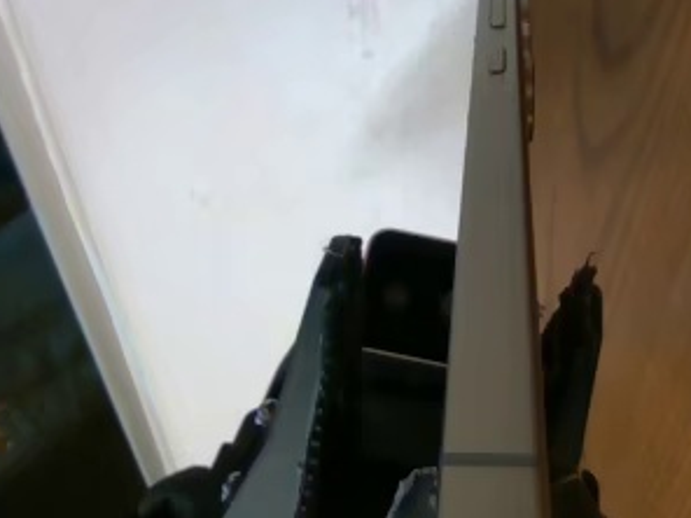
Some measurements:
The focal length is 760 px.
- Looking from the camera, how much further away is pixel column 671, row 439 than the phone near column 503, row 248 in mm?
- 530 mm.
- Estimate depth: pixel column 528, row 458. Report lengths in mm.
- 75 mm.
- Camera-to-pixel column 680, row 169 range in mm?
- 505 mm.
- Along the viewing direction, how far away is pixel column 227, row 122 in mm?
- 534 mm.
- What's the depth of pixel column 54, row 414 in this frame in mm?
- 736 mm.
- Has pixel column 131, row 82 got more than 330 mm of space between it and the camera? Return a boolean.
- True
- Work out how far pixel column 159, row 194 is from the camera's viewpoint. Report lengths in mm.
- 555 mm.
